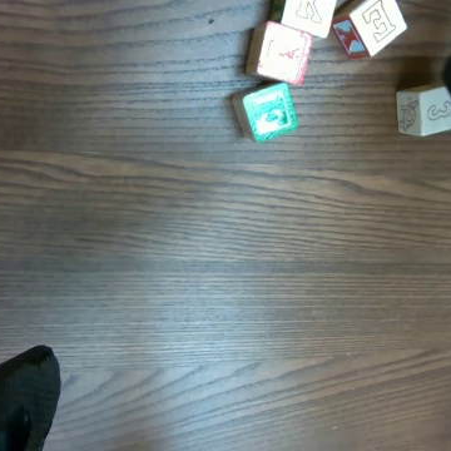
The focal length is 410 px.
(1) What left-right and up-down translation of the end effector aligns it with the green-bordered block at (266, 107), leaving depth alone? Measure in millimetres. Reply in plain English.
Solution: Adjust 1 millimetre right and 29 millimetres up.
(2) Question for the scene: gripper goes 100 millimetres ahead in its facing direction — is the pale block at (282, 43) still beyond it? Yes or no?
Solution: yes
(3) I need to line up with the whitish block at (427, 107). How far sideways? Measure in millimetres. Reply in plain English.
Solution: 111 millimetres right, more or less.
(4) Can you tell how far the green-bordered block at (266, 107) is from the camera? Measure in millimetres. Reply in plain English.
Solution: Looks like 245 millimetres.
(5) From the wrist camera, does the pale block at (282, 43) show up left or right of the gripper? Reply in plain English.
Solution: Right, I think.
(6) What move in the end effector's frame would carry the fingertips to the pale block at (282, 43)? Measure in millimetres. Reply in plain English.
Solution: Move 10 millimetres right, 64 millimetres up and 188 millimetres forward.
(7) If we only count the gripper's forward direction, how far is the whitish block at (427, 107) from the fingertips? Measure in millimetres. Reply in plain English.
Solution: 214 millimetres along the approach axis.
